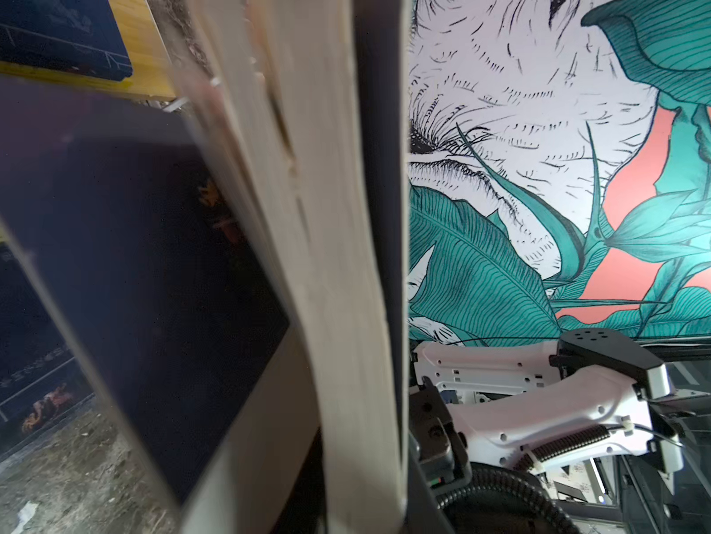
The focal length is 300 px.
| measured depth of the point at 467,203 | 69.6 cm. |
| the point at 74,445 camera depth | 21.1 cm. |
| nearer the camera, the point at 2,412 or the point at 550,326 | The point at 2,412. |
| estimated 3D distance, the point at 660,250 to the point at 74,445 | 92.5 cm. |
